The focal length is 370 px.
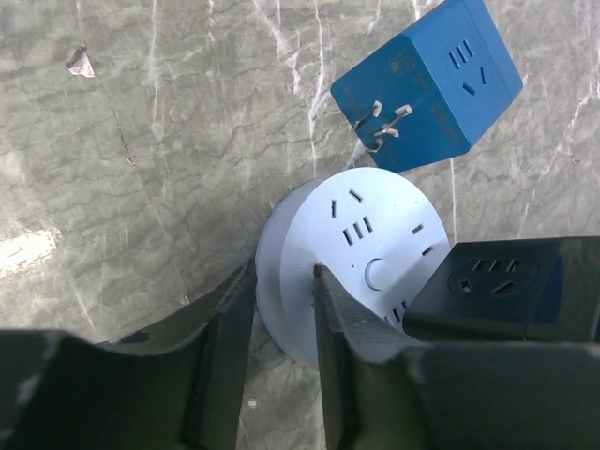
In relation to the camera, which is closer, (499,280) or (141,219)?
(499,280)

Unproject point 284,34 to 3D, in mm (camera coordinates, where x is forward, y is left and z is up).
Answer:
(188, 7, 100)

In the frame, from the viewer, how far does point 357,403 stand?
56mm

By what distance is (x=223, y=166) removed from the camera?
168mm

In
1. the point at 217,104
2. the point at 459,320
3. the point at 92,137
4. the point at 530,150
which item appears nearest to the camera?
the point at 459,320

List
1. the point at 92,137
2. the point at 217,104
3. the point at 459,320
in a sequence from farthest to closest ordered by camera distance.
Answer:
the point at 217,104 > the point at 92,137 > the point at 459,320

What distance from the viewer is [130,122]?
0.151m

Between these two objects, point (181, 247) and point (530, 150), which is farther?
point (530, 150)

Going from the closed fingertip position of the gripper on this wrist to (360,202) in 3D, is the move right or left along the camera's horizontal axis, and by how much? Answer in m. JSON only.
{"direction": "right", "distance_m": 0.034}

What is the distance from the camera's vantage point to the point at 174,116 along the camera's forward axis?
159mm

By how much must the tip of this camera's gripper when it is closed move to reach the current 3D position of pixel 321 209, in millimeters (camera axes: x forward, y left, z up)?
(10, -16, 25)

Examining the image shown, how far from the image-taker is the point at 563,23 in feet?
1.069

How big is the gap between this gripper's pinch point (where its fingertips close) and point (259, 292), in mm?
26

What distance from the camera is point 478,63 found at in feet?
0.546

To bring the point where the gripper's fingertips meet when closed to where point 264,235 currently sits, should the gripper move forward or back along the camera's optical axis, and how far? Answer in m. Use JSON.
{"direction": "forward", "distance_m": 0.020}

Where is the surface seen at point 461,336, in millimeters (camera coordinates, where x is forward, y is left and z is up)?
(120, -53, -36)

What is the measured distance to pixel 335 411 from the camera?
0.072 m

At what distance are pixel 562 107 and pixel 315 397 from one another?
317mm

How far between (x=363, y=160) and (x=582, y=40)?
0.978ft

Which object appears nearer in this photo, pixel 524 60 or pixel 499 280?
pixel 499 280

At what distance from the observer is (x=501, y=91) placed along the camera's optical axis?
0.173m

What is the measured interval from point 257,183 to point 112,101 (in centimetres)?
6.9

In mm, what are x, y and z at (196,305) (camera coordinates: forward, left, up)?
(98, 27, -21)

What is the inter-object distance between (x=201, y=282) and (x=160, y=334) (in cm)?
8.4

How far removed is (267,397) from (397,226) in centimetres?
10.1

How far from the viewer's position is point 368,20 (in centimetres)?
21.7

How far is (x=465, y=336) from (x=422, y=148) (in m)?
0.097
